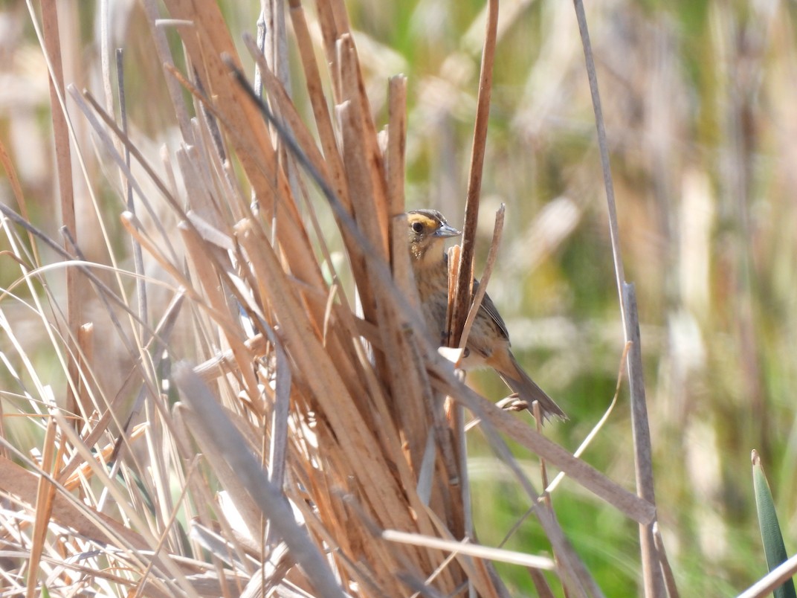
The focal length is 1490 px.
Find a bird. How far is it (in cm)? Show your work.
Location: (485, 321)
Edges: (406, 213), (543, 418)
Apparent span = √((543 - 406)² + (418 - 213)²) = 247 px
Physical span ≈ 10.8 cm
Distance = focal length · physical span / apparent span = 1490 · 10.8 / 247 = 65.1 cm
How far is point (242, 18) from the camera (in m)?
0.76
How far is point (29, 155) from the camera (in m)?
0.77
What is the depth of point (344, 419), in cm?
40.1
